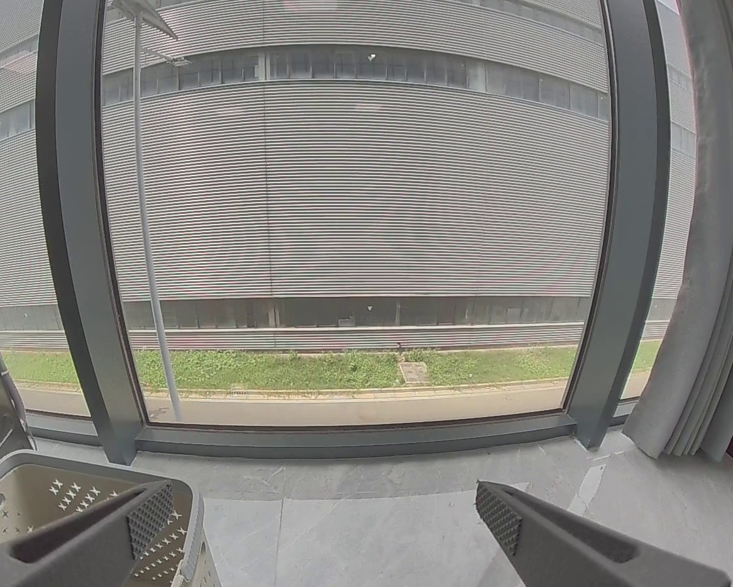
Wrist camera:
### Tell me the distance from the camera to the point at (x=367, y=579).
521 millimeters

### Answer this for the image: the point at (x=366, y=29) closer to the camera than the point at (x=354, y=397)? Write 1 for yes and 0 for no.
1

### Judging by depth only, is the point at (x=122, y=368) nearer to the viewer than the point at (x=90, y=314)? Write 1 for yes and 0 for no.
0

### I'd like the distance from the camera to the point at (x=215, y=427).
871 millimeters

### Tell me the distance from the viewpoint to the point at (x=522, y=481).
806 millimeters

### How far is the point at (x=367, y=579) located from the point at (x=122, y=368)?
818 millimeters

### How distant is the point at (x=522, y=481) from the point at (x=366, y=29)?
1235 millimeters

### What is the true 3D distance from the point at (x=215, y=427) to the point at (x=354, y=397)?
439 millimeters

